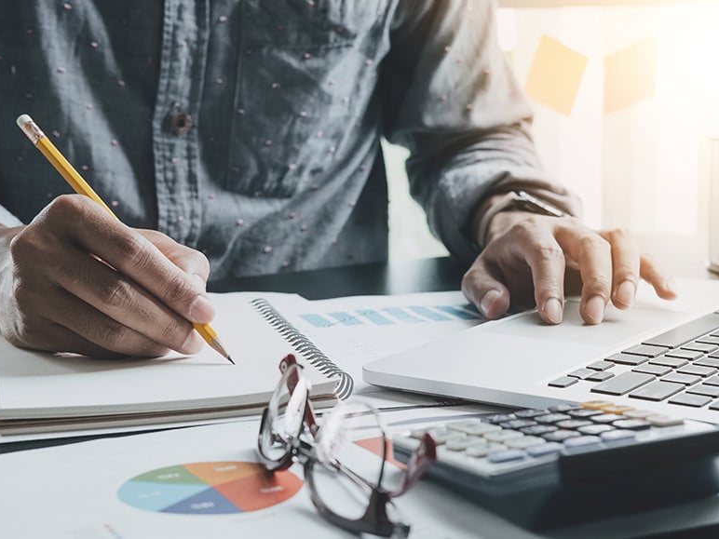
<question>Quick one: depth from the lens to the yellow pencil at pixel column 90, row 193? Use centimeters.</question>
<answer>82.6</answer>
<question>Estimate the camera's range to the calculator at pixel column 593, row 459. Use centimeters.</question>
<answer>56.5</answer>
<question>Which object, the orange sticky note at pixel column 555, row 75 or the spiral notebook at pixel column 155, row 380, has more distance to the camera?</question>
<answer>orange sticky note</answer>
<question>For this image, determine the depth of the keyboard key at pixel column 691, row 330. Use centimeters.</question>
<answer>82.0</answer>
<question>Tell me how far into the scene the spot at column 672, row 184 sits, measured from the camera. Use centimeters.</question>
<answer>159.6</answer>
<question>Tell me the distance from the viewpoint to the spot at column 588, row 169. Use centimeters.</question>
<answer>162.0</answer>
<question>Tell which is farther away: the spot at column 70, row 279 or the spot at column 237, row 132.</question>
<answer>spot at column 237, row 132</answer>
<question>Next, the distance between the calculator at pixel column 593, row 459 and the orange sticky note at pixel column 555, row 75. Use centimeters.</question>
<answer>106.8</answer>
